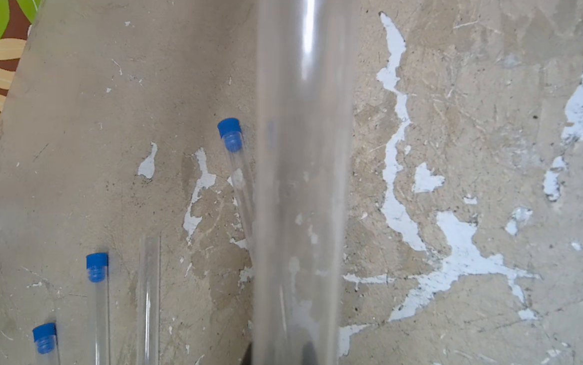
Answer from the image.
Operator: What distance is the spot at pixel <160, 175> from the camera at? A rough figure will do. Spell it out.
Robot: Two hundred eighty-three millimetres.
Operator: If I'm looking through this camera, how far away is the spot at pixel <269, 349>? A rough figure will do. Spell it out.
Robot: Fifty-eight millimetres.
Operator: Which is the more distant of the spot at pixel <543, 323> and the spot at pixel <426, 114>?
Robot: The spot at pixel <426, 114>.
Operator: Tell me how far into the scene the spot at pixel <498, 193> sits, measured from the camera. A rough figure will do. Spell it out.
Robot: One hundred seventy-one millimetres.
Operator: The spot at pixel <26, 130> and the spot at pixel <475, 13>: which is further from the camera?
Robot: The spot at pixel <26, 130>.
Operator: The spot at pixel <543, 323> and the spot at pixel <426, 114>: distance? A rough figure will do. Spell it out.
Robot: One hundred nine millimetres.
